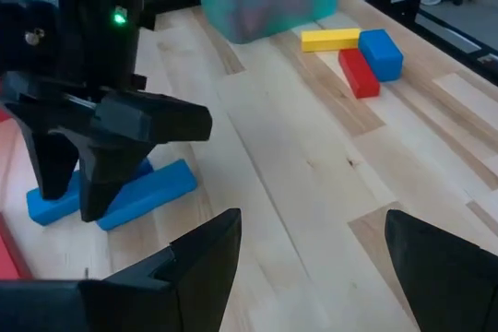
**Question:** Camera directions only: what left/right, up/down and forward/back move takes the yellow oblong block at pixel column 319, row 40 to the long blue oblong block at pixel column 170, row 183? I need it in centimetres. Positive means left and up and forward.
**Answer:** [+13.1, -16.8, -13.0]

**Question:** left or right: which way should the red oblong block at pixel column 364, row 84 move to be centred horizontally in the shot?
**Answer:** left

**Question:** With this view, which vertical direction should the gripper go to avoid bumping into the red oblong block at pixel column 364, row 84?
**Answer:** down

